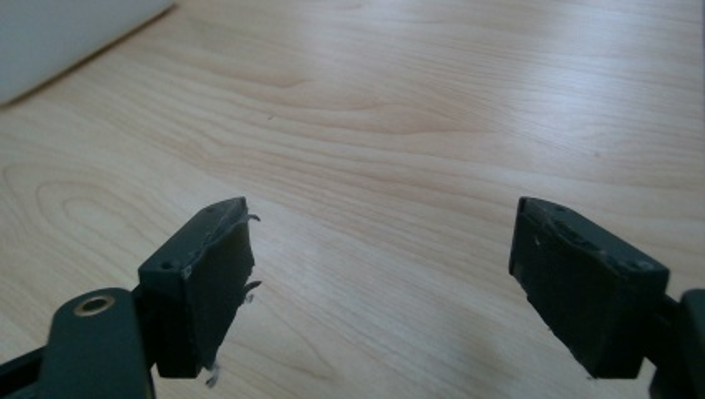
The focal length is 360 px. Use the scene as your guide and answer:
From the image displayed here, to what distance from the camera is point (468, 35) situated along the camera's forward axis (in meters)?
0.232

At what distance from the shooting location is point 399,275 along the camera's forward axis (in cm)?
13.4

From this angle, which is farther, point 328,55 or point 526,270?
point 328,55

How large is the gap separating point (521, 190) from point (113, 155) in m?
0.199

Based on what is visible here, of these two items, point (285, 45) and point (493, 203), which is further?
point (285, 45)

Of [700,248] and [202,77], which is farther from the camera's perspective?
[202,77]

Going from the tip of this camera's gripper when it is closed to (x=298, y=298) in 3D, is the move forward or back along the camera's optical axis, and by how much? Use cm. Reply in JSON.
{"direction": "forward", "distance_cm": 1.9}

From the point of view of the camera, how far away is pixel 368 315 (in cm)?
12.6

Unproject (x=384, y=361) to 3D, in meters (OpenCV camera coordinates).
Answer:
(0.011, 0.052, 0.116)

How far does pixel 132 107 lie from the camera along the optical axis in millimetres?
211

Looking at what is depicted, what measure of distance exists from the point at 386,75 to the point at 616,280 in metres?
0.174

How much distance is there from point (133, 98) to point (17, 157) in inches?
2.57

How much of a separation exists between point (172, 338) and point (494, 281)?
10.6 cm

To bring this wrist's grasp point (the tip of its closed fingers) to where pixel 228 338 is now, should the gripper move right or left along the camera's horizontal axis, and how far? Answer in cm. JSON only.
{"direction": "left", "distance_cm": 5.1}

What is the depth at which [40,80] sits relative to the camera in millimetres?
227

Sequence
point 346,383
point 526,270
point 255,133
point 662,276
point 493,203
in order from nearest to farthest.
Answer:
point 662,276, point 526,270, point 346,383, point 493,203, point 255,133

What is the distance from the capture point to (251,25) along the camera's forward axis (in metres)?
0.261

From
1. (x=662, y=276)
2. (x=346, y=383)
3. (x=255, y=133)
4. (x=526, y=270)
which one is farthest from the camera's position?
(x=255, y=133)

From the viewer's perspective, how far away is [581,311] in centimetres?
7.1

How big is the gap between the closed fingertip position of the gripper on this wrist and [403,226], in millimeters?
37

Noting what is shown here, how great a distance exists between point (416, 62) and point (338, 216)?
120 millimetres

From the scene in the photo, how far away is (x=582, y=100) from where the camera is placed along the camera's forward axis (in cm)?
18.7

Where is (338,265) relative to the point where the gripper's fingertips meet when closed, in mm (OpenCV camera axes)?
(-14, 19, 26)

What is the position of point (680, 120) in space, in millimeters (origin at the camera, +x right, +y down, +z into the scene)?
(158, -38, 173)

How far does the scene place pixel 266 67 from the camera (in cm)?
22.6

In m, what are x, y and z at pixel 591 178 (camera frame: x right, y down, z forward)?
(0.104, -0.009, 0.155)

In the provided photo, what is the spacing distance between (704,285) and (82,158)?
10.80 inches
